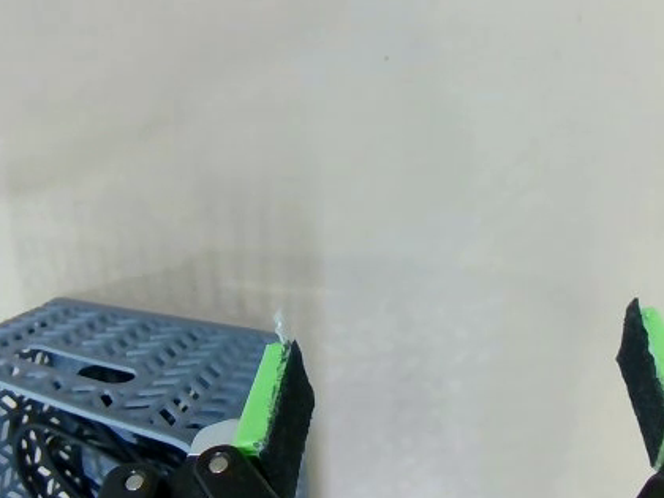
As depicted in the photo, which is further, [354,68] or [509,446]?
[509,446]

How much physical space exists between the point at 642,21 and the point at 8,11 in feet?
1.310

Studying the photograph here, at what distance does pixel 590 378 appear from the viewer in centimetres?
29.5

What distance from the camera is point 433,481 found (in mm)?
342

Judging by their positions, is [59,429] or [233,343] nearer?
[233,343]

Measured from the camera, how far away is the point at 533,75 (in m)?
0.260

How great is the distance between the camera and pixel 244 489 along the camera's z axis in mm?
90

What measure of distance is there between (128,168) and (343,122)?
5.54 inches

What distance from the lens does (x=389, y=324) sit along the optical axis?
1.047 ft

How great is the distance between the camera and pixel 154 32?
0.309 metres

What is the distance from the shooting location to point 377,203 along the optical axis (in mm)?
301

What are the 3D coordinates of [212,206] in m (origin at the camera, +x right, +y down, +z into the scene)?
(-0.070, -0.024, 0.329)

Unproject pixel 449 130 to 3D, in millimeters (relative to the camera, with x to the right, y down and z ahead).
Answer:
(59, -59, 280)

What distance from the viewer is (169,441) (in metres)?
0.222

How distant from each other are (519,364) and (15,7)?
15.80 inches

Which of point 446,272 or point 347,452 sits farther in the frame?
point 347,452

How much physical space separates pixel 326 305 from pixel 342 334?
0.75 inches

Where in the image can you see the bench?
[392, 60]
